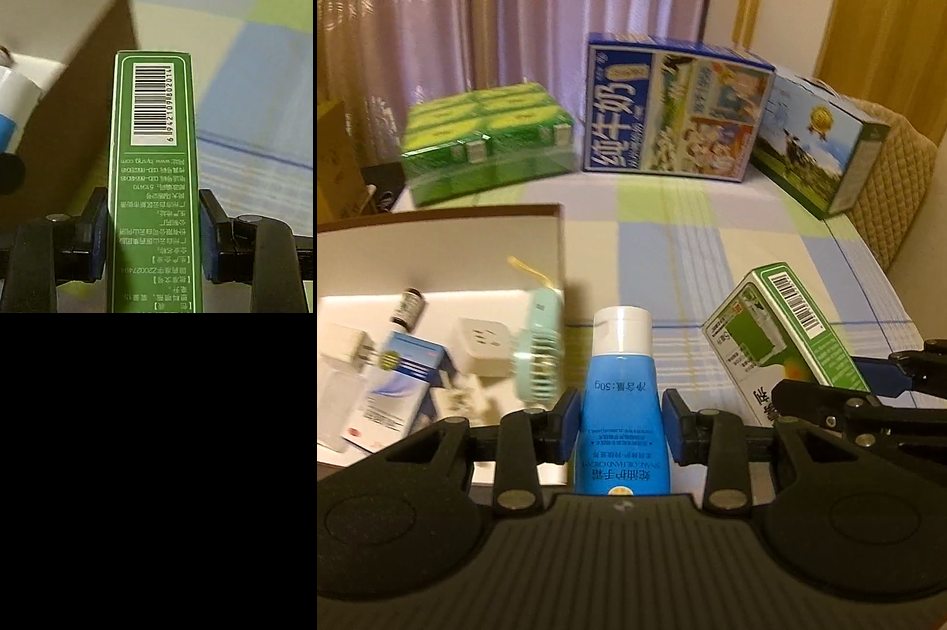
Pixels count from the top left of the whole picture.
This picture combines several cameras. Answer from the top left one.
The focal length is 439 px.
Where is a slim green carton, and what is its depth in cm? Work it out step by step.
Pixel: (151, 157)
Opposite edges: (108, 186), (198, 185)
Span in the image = sqrt((198 - 108)^2 + (186 - 185)^2) = 90 px
Actual span ≈ 2.7 cm
Depth = focal length * actual span / span in the image = 439 * 2.7 / 90 = 13.2 cm
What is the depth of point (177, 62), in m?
0.157
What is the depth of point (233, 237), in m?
0.100
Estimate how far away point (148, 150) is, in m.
0.137
